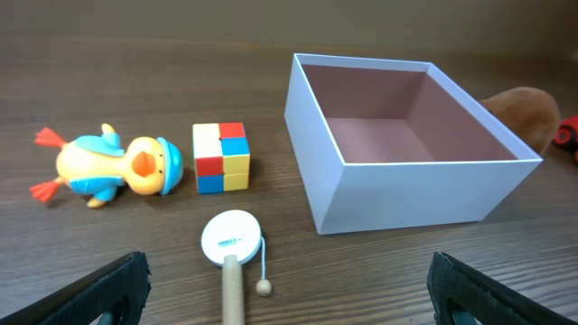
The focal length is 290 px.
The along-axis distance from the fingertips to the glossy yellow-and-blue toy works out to 14.8 cm.
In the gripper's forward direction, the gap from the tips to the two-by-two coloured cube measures 17.2 cm.
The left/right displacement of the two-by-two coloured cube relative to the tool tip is 6.1 cm to the left.
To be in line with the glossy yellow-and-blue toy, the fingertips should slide 16.3 cm to the left.
